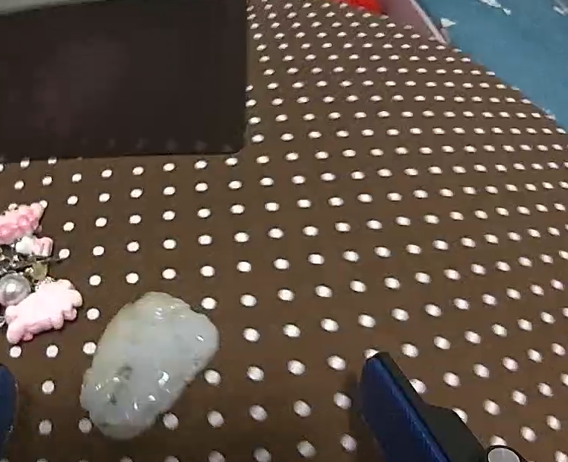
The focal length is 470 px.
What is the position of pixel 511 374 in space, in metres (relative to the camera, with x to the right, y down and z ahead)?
(0.077, 0.045, 0.137)

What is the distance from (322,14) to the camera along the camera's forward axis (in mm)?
263

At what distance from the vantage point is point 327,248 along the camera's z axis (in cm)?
15.9

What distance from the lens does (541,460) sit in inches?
4.71

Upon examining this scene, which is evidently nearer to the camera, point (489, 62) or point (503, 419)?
point (503, 419)

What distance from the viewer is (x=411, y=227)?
0.17 meters

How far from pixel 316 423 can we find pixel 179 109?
11.3 cm

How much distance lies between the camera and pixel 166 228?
156mm

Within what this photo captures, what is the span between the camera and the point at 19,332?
0.391ft

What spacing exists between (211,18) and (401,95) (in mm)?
116

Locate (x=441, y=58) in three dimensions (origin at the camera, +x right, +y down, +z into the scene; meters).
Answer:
(0.094, -0.097, 0.248)

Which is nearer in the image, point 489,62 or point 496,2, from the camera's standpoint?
point 489,62

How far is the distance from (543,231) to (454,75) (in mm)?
104

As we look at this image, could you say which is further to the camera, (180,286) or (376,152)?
(376,152)

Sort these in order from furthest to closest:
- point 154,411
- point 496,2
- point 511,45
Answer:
1. point 496,2
2. point 511,45
3. point 154,411

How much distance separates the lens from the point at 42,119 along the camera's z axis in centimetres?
15.4

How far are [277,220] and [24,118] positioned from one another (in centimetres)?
10.1

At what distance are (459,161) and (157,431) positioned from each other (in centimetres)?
16.0

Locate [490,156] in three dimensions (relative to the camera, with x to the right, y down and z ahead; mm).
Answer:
(96, -34, 200)

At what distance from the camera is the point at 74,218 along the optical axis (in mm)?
155

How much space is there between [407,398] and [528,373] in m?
0.07

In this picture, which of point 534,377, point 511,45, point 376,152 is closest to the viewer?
point 534,377

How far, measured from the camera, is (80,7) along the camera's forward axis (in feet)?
0.40
